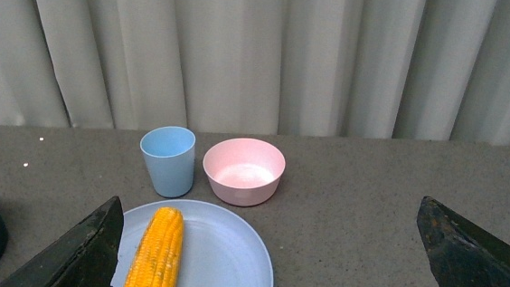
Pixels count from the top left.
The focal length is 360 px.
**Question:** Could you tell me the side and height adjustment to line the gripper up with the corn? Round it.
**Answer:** 9 centimetres to the left, 24 centimetres down

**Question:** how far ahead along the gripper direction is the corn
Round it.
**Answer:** 16 centimetres

